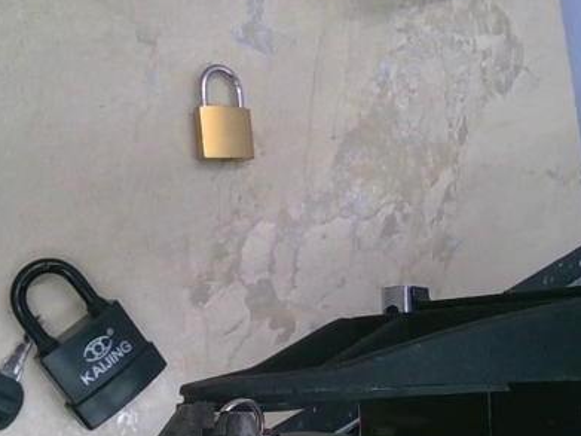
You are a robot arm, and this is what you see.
Tell me how wide the black padlock @ x=100, y=362 is. Use m. A rough figure will do. -> 0.05 meters
Figure out the length of the black padlock @ x=100, y=362. Use m. A rough figure will do. -> 0.09 meters
Longest side of the brass padlock @ x=222, y=122 — how long (m)? A rough figure will do. -> 0.06 meters
Report the depth value at the black padlock @ x=100, y=362. Use m. A rough figure will do. -> 0.34 meters
